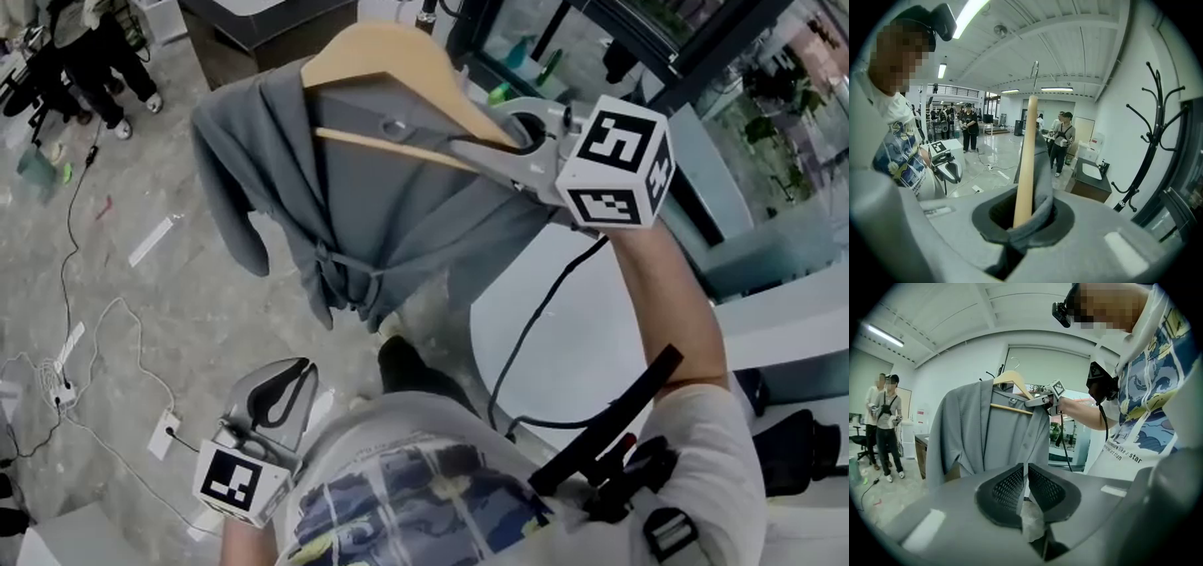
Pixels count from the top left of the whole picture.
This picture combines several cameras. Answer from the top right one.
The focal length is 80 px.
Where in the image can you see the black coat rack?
(1150, 138)

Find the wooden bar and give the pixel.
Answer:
(1025,160)

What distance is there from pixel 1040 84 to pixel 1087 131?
290.5cm

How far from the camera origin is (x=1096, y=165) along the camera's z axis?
1.194 m

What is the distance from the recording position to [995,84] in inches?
146.62

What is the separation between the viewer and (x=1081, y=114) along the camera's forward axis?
351.8 centimetres

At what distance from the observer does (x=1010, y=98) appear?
17.934 ft

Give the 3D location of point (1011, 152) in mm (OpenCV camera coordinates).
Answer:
(-544, 401, 2915)

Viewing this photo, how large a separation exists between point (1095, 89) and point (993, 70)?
3.871 metres

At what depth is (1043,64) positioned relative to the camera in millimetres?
1837

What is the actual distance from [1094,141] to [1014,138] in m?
3.742

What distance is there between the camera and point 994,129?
5.179 m

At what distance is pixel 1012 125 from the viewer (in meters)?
5.809

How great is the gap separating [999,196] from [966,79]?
16.098ft

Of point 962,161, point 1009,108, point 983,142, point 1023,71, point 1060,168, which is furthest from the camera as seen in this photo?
point 1009,108

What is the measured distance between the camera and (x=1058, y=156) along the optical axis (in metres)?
1.975

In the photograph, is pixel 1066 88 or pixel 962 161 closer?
pixel 962 161

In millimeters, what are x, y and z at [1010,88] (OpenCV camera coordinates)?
(-912, -2935, 4141)

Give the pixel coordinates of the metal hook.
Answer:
(1035, 68)

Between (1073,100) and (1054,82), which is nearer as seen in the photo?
(1054,82)
